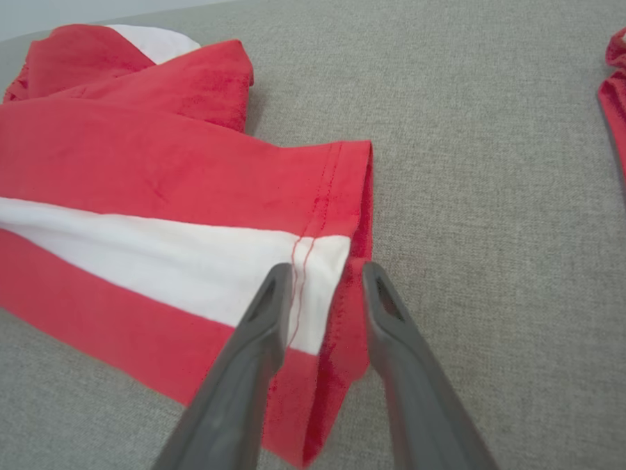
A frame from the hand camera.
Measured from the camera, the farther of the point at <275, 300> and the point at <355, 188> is the point at <355, 188>.
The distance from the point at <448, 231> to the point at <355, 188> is 4.2cm.
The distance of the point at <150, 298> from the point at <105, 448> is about 6.2cm.
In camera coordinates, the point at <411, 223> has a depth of 13.9cm.
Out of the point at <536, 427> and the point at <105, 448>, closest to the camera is the point at <536, 427>.
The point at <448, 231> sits 13.4cm from the camera.
